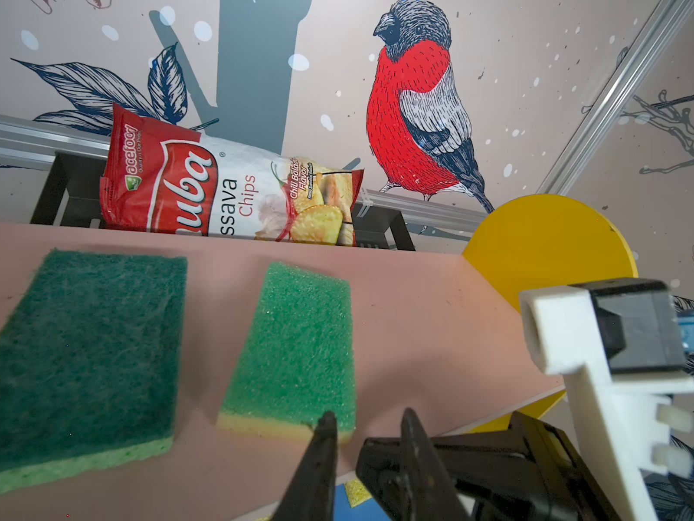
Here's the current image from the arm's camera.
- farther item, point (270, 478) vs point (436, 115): point (436, 115)
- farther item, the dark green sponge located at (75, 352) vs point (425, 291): point (425, 291)
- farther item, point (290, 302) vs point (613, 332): point (290, 302)
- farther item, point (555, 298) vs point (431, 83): point (431, 83)
